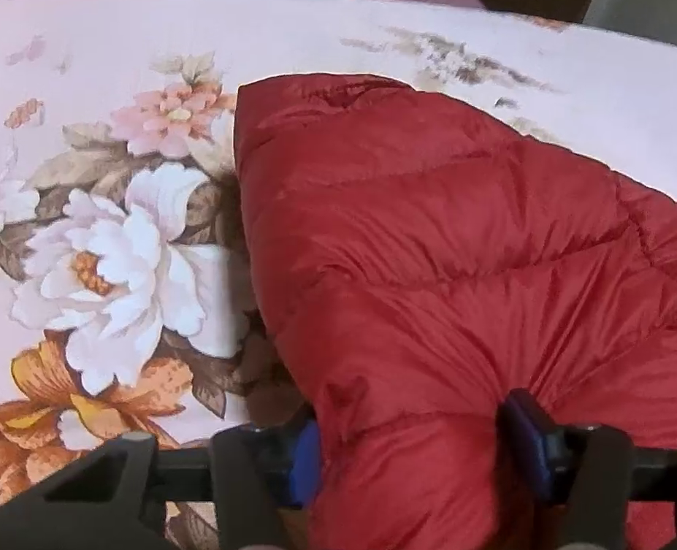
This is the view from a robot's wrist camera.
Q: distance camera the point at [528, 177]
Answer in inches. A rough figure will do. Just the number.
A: 7
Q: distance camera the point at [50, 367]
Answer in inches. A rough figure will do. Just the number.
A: 8
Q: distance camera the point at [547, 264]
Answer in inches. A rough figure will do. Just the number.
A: 6
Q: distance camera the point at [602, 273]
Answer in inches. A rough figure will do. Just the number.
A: 6
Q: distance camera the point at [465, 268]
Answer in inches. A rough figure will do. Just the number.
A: 6
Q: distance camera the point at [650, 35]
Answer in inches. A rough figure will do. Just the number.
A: 97
